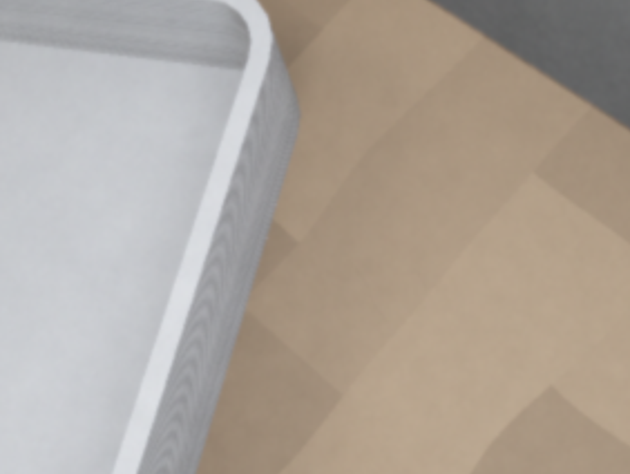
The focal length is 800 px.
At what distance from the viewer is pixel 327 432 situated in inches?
8.30

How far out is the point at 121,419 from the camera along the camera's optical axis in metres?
0.220

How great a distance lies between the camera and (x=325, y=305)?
225 mm

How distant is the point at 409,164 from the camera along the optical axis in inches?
9.37

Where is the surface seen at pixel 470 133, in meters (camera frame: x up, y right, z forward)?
(0.030, 0.046, 0.238)

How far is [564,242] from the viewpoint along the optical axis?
0.219 m

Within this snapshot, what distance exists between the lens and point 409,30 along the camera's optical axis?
0.256 metres

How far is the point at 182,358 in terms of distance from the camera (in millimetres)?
192

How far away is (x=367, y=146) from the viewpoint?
0.243m

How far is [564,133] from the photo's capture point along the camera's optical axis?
23.2cm
